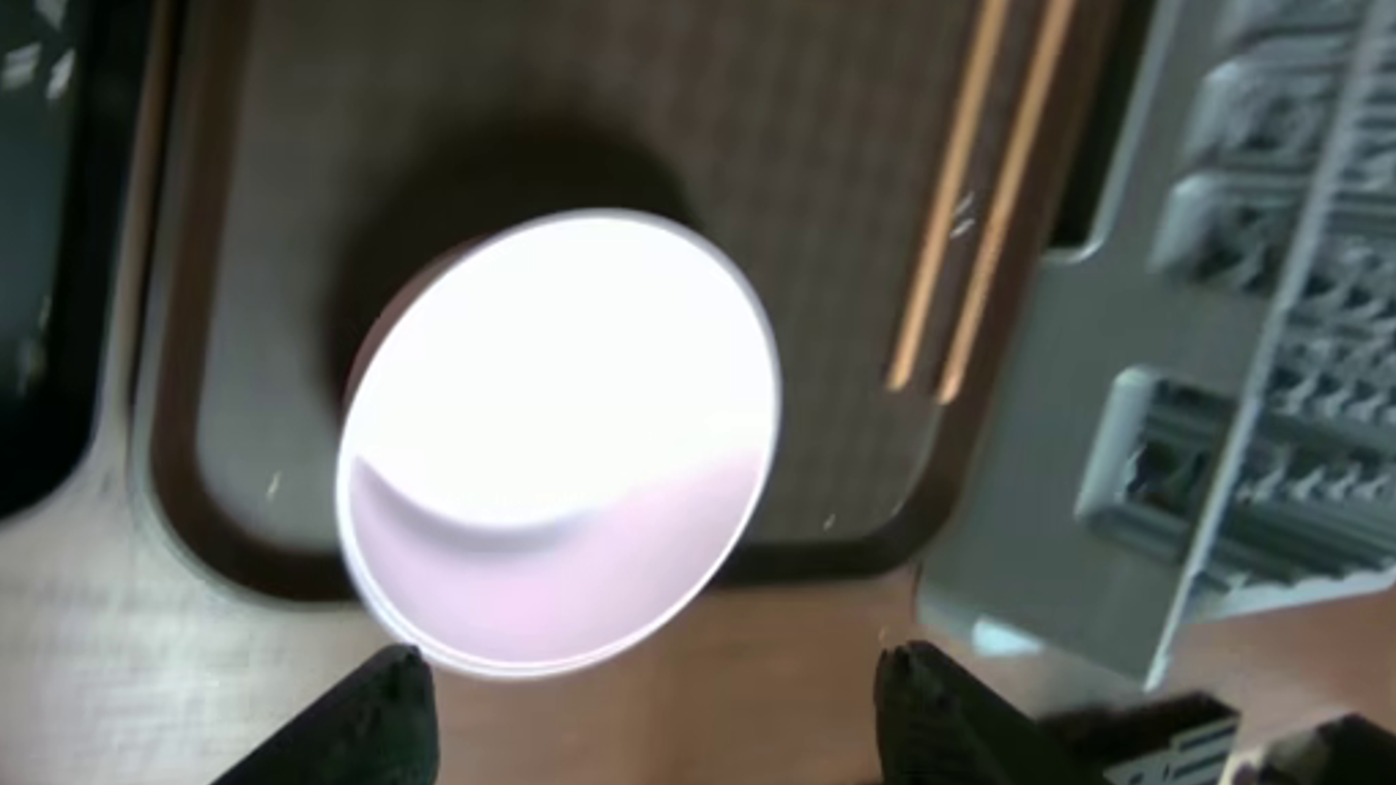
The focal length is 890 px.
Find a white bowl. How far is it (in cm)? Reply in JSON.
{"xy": [562, 438], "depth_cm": 26.5}
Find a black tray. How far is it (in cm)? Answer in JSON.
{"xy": [494, 53], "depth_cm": 22.9}
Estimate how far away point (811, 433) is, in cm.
32.6
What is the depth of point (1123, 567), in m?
0.319
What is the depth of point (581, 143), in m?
0.248
